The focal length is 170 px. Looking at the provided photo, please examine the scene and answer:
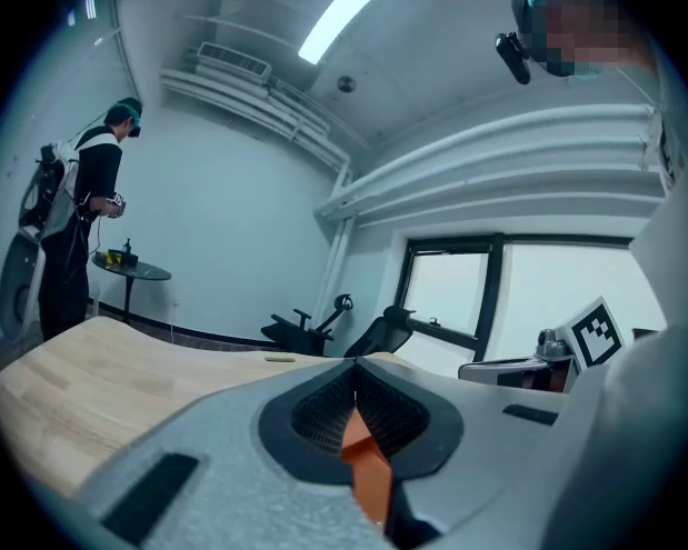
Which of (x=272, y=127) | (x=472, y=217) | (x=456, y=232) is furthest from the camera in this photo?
(x=272, y=127)

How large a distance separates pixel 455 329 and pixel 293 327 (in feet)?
4.666

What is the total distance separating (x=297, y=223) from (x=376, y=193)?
1096 millimetres

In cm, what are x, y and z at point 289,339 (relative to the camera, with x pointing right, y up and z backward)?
(-48.4, -57.3, -140.4)

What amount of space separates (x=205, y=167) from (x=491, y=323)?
119.17 inches

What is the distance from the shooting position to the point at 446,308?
1.319 metres

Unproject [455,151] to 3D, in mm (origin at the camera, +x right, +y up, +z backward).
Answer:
(680, 764, -782)

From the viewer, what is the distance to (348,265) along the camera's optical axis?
83.04 inches

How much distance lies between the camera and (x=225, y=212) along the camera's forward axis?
61.88 inches

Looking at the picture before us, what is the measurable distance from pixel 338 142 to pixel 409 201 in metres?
1.570

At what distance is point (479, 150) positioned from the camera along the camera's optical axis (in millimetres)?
720

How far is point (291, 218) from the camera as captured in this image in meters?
2.036

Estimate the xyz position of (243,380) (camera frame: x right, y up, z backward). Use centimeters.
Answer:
(-27.1, -28.5, -37.2)

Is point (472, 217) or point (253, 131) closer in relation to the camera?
point (472, 217)

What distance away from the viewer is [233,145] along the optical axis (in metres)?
1.512

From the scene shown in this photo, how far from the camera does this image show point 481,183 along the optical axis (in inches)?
35.82

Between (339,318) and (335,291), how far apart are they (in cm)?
33.5

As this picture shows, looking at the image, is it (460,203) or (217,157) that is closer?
(460,203)

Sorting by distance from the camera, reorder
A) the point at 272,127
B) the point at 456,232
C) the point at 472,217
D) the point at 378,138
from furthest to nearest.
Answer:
the point at 378,138, the point at 272,127, the point at 456,232, the point at 472,217

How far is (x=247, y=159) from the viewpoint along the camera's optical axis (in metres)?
1.636

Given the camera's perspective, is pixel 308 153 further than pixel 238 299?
Yes

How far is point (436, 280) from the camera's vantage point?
146.5cm

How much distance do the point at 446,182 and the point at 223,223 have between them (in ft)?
7.003
